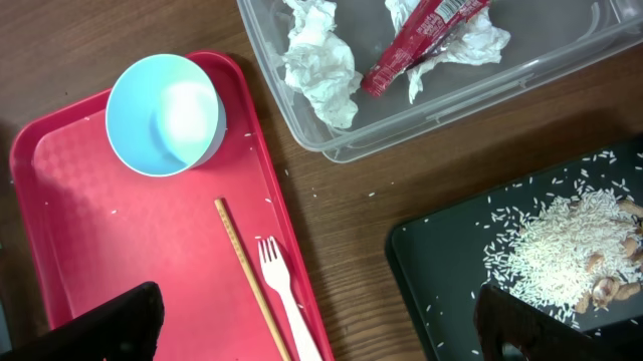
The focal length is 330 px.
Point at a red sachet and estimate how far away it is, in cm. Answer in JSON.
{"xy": [422, 36], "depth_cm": 29.1}
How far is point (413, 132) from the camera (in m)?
0.323
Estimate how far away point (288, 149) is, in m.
0.341
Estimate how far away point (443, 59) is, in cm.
30.3
